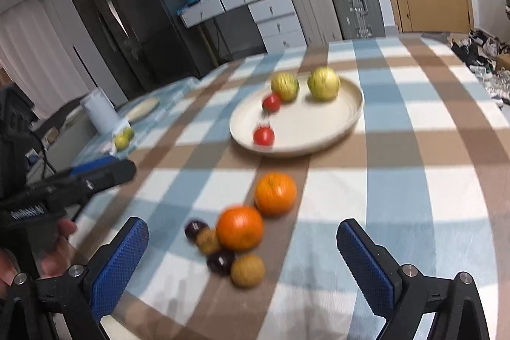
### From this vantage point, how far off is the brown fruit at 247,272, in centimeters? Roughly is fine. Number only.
17

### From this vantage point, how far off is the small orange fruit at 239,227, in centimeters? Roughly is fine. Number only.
19

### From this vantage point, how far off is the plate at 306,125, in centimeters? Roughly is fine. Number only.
31

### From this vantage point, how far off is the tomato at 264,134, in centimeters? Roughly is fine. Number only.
29

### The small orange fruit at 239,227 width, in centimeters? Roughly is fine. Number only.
4

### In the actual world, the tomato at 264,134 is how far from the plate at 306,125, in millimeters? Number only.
65

